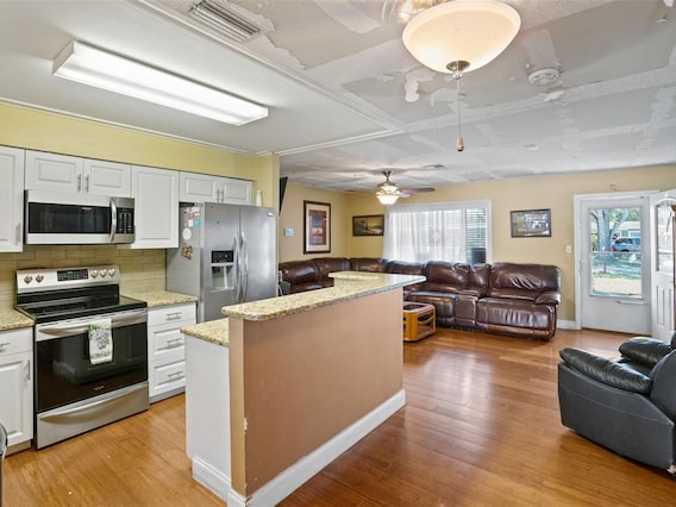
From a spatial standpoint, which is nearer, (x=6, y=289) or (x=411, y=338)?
(x=6, y=289)

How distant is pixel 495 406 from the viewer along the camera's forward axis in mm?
3158

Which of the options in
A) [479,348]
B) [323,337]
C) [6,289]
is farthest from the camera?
[479,348]

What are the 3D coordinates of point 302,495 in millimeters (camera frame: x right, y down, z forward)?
(-194, 1336, 2063)

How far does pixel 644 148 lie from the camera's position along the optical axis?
4.14 meters

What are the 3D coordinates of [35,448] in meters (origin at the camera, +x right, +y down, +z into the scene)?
(-2.05, 1.32, 2.52)

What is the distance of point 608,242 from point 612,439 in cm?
418

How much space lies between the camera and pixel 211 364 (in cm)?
207

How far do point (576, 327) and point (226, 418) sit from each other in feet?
18.7

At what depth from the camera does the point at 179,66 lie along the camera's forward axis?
2.08 metres

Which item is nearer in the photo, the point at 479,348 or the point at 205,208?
the point at 205,208

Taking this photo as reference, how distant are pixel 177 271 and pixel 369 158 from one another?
2530mm

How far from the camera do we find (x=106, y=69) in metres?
2.00

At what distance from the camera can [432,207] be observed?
708cm

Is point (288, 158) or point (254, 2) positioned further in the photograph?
point (288, 158)

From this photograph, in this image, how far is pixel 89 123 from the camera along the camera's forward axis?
3.00 meters

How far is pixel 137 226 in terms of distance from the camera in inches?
129

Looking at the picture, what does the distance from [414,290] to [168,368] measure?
14.2ft

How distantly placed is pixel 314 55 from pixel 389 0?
56 centimetres

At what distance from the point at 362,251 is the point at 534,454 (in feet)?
19.0

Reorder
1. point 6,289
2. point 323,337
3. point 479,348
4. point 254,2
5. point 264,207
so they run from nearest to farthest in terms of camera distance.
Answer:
point 254,2, point 323,337, point 6,289, point 264,207, point 479,348

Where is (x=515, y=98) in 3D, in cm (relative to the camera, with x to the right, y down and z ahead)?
(124, -109, 263)

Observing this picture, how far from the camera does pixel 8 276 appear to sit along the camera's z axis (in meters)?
2.84
